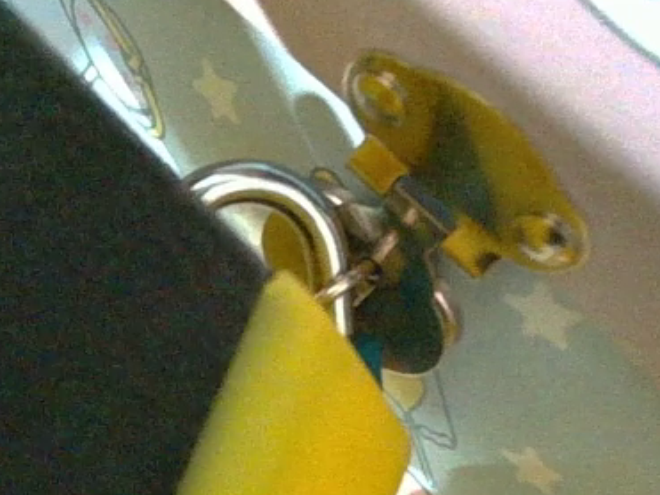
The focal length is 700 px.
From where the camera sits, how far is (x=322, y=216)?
83 millimetres

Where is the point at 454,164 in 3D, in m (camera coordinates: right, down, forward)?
(0.012, -0.008, 0.068)

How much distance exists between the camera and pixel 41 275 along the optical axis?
0.031 meters

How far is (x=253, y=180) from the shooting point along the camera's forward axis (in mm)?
83

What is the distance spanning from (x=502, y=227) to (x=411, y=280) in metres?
0.018

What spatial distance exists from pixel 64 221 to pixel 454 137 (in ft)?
0.141

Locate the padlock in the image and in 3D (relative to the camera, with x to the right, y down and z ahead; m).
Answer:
(402, 324), at (0.009, 0.010, 0.087)

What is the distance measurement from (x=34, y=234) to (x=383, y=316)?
0.061 metres

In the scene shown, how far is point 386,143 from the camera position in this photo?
7.4 cm

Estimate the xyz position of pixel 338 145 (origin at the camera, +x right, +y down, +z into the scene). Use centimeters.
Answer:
(0.1, -1.2, 8.4)

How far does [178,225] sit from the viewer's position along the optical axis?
0.109 ft

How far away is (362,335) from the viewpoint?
89 mm

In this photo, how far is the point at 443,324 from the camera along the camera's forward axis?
8.4cm

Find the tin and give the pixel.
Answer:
(541, 403)

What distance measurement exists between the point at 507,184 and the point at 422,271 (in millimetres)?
20

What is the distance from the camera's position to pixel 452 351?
88mm
